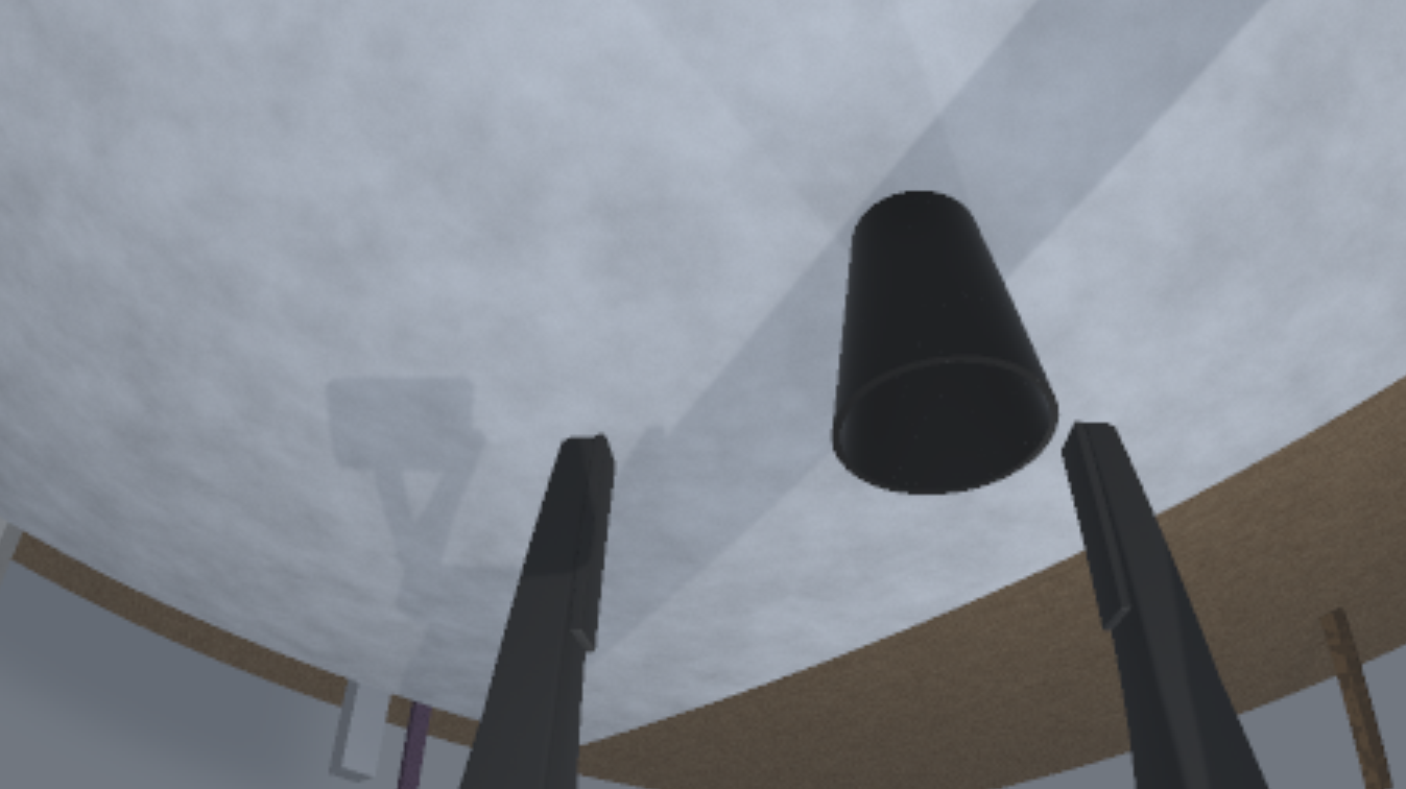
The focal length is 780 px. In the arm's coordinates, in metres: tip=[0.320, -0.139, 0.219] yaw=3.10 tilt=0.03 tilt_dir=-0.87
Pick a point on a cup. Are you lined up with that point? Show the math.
Cup: pixel (928, 317)
Spot straight below the gripper: (820, 27)
Offset right in the image ≈ 0.032 m
Offset up in the image ≈ -0.061 m
Image right, in the arm's axes = (cos(yaw), sin(yaw)) = (cos(3.10), sin(3.10)) = (-0.999, 0.042)
Image up, in the arm's axes = (-sin(yaw), cos(yaw)) = (-0.042, -0.999)
Move = offset right × image right + offset up × image up = 0.032 × (-0.999, 0.042) + (-0.061) × (-0.042, -0.999) = (-0.029, 0.062) m
New position = tip + move = (0.320, -0.139) + (-0.029, 0.062) = (0.291, -0.077) m
Distance to move = √((-0.029)² + 0.062²) = 0.068 m
Lined up (within 0.02 m)? 0.068 ≥ 0.02, so no
